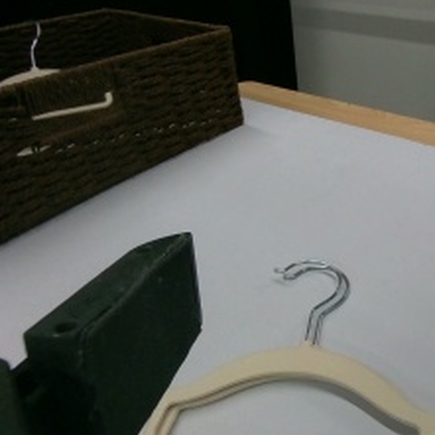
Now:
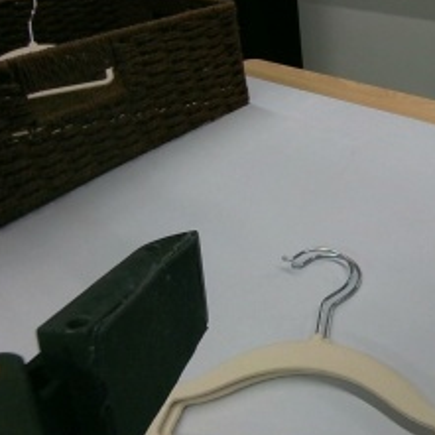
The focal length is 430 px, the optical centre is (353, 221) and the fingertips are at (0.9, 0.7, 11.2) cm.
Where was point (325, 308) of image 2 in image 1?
[315, 316]
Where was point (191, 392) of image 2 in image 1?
[186, 396]
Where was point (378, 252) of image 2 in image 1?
[367, 265]
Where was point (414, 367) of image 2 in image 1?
[398, 370]
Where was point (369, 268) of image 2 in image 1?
[357, 279]
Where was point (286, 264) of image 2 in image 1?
[278, 276]
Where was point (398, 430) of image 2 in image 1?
[383, 430]
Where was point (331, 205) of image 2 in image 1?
[321, 220]
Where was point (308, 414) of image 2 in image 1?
[297, 416]
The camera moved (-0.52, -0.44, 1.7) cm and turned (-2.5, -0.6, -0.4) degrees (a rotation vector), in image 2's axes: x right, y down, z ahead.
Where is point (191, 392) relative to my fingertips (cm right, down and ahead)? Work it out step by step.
Match in image 1: (186, 396)
Lens distortion: small
Without the rotation = (186, 396) rotated by (2.5, 0.6, 0.4) degrees = (193, 373)
Disparity in y = 373 - 392 = -19 px
Pixels from centre = 373 - 221 = 152 px
Depth = (focal length * move down - pixels from centre * move ahead) / disparity = (430 * (-0.44) - 152 * 1.7) / (-19) = (-189.2 - 258.4) / (-19) = -447.6 / (-19) = 23.6 cm
Right of the camera = (x - centre x) * depth / focal length = (191 - 353) * 23.6 / 430 = -8.9 cm
Down from the camera = (y - centre y) * depth / focal length = (392 - 221) * 23.6 / 430 = 9.4 cm
From the fingertips = (right, down, depth) - fingertips = (-8.9, 9.4, 23.6) - (0.9, 0.7, 11.2) = (-9.8, 8.7, 12.4) cm
Between the fingers? no
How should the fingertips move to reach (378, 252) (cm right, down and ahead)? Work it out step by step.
Match in image 1: (367, 265)
Lens distortion: small
Without the rotation = (367, 265) rotated by (2.5, 0.6, 0.4) degrees = (371, 246)
Disparity in x = 371 - 378 = -7 px, too small to triangulate
Depth by eye ~ 32.2 cm
Right of the camera = (x - centre x) * depth / focal length = (378 - 353) * 32.2 / 430 = 1.9 cm
Down from the camera = (y - centre y) * depth / focal length = (252 - 221) * 32.2 / 430 = 2.3 cm
From the fingertips = (right, down, depth) - fingertips = (1.9, 2.3, 32.2) - (0.9, 0.7, 11.2) = (1.0, 1.6, 21.0) cm
Between the fingers? no
